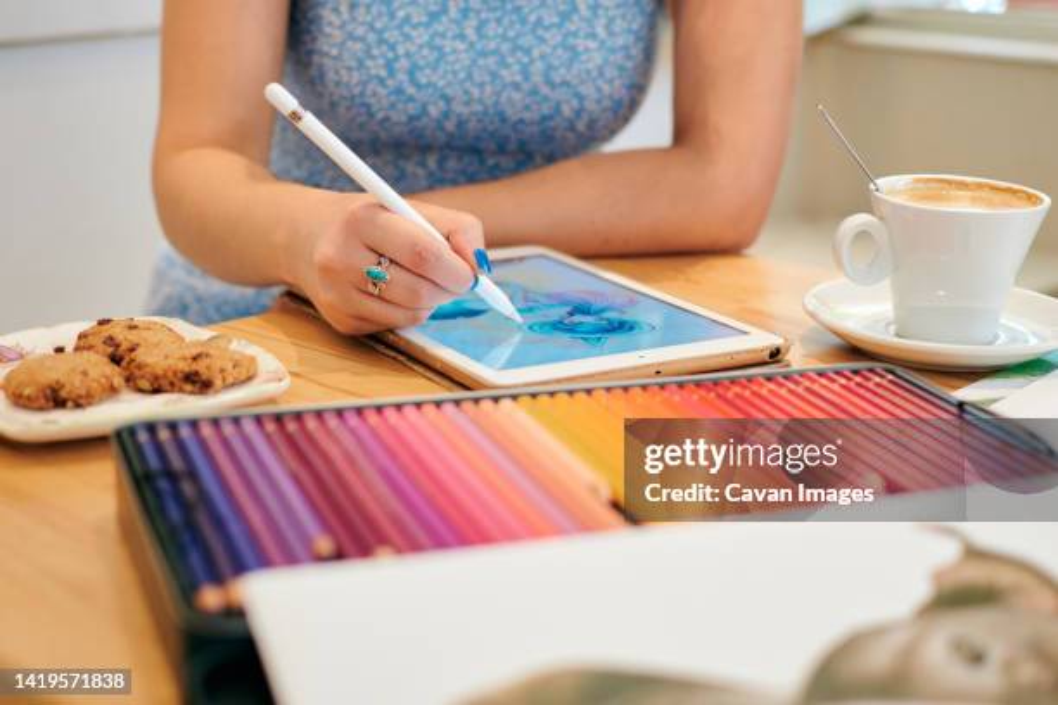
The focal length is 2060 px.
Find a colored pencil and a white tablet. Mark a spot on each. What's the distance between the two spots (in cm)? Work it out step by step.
Colored pencil: pixel (182, 531), depth: about 77.9 cm
White tablet: pixel (576, 327), depth: about 110.8 cm
Difference across the image: about 17.7 cm
Depth difference = 110.8 - 77.9 = 32.9 cm
Distance = sqrt(difference across the image^2 + depth difference^2) = sqrt(17.7^2 + 32.9^2) = 37.4 cm
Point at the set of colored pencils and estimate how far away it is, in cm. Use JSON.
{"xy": [497, 465], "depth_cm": 84.1}
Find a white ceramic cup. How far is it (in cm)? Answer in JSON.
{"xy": [941, 260], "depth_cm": 108.1}
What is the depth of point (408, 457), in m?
0.847
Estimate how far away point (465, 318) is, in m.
1.132
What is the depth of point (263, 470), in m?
0.830
